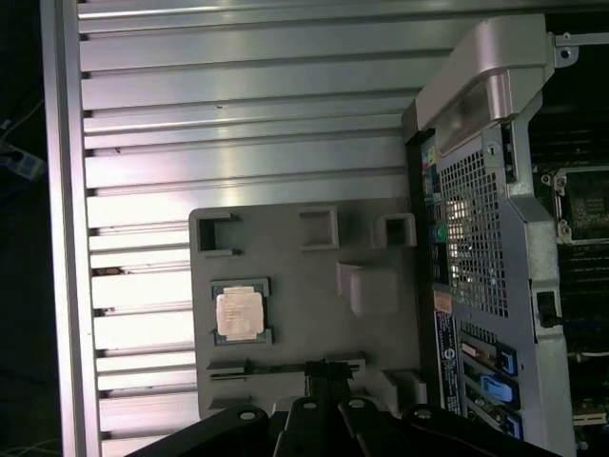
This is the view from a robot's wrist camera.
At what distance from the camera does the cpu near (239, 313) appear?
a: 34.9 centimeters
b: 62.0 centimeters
a
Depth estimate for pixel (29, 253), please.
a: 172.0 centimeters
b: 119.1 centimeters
b
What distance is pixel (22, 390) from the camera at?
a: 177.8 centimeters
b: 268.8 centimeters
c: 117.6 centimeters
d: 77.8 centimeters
c
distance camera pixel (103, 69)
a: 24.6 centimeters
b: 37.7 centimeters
b
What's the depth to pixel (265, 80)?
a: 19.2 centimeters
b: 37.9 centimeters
b
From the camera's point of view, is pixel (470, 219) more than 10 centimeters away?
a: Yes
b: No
a
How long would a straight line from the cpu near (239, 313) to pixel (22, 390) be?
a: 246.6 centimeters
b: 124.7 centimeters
b
